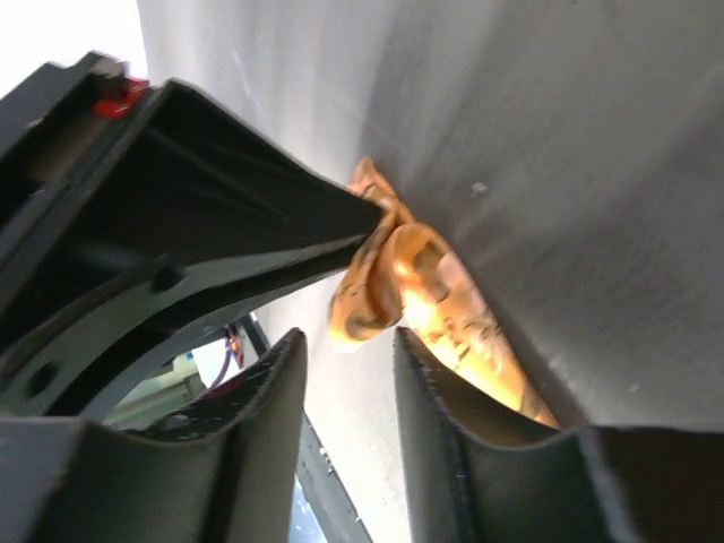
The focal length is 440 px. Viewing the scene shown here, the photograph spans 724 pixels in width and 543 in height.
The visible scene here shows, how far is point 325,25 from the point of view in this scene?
0.529ft

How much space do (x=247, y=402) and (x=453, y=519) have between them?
42 millimetres

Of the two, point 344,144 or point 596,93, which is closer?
point 596,93

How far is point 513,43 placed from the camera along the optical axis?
100mm

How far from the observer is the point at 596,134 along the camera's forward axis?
0.091 m

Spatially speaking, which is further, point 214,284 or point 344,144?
point 344,144

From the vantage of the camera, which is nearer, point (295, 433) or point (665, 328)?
point (665, 328)

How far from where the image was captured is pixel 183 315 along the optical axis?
0.431 ft

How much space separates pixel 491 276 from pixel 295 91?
12.5 centimetres

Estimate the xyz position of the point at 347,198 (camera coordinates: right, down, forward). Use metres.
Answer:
(-0.005, -0.026, 0.152)

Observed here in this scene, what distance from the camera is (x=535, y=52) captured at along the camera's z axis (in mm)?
96

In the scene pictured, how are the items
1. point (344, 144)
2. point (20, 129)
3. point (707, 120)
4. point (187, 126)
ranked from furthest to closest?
point (344, 144)
point (187, 126)
point (20, 129)
point (707, 120)

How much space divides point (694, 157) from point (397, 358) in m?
0.091

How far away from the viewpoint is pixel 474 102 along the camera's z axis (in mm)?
115

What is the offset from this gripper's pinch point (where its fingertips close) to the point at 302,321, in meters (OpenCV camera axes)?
(-0.035, 0.010, 0.142)

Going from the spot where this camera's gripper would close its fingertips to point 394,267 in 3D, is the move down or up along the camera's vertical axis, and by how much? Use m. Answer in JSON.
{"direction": "up", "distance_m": 0.023}

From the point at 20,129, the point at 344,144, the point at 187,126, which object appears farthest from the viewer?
the point at 344,144

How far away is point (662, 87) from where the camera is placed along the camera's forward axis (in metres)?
0.078

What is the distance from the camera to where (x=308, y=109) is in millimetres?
193

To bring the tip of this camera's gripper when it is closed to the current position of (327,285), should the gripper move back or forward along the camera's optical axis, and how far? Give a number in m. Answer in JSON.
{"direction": "forward", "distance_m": 0.088}

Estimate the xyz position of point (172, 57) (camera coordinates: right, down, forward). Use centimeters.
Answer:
(-15.6, -18.0, 36.2)

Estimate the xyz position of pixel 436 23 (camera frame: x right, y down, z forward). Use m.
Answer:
(0.020, -0.067, 0.117)

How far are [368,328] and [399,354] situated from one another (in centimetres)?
1.7

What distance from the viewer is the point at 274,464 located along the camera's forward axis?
0.288 feet

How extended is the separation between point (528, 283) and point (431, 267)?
0.034 metres

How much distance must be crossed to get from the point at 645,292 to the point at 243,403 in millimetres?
85

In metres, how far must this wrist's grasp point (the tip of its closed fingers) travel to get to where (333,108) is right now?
0.091
